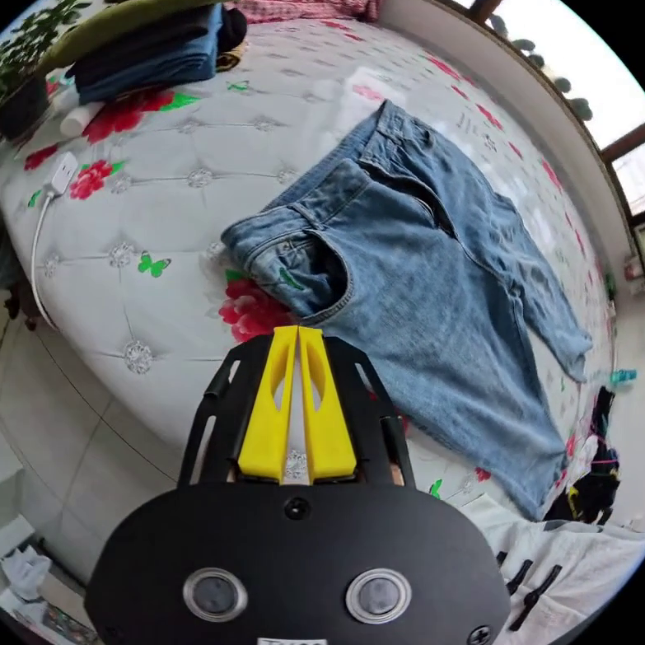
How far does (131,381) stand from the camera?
178 millimetres

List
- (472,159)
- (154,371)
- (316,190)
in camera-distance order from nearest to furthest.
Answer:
(154,371) → (316,190) → (472,159)

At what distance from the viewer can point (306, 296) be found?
0.216 metres

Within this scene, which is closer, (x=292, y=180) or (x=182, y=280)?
(x=182, y=280)

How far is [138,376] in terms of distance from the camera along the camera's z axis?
180 millimetres

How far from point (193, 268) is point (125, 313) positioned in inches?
3.48

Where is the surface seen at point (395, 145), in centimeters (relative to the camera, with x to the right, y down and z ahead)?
(12.7, -29.2, 31.0)

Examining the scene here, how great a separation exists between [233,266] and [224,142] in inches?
7.82

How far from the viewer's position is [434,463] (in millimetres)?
258

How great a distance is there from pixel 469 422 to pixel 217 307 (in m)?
0.365

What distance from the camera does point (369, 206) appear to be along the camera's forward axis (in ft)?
0.797

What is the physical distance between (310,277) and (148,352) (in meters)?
0.178

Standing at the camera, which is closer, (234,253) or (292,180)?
(234,253)

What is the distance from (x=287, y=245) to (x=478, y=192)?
1.277ft

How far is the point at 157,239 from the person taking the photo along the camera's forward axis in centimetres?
20.7

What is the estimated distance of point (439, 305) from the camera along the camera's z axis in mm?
277

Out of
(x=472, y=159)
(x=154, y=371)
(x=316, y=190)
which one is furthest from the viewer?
(x=472, y=159)

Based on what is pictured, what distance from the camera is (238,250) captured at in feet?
0.659

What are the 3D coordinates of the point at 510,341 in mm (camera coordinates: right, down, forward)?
(315, 30, 315)

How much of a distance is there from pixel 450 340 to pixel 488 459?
22.4 centimetres

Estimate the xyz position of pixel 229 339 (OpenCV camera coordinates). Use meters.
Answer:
(-0.090, 0.017, 0.213)

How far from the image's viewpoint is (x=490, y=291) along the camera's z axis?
11.96 inches

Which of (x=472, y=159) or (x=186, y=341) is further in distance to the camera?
(x=472, y=159)
